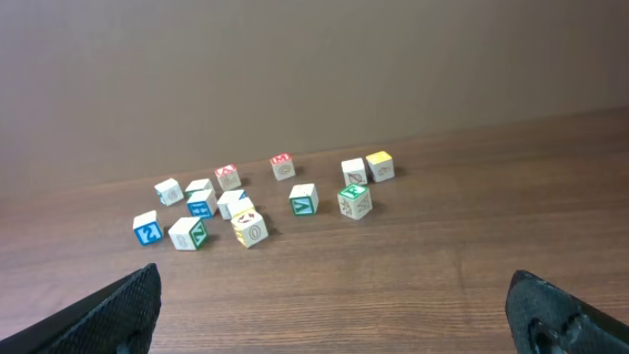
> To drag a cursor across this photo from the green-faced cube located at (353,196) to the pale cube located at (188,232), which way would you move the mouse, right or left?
left
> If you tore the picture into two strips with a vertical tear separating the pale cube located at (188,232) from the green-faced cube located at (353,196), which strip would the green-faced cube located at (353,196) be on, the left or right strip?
right
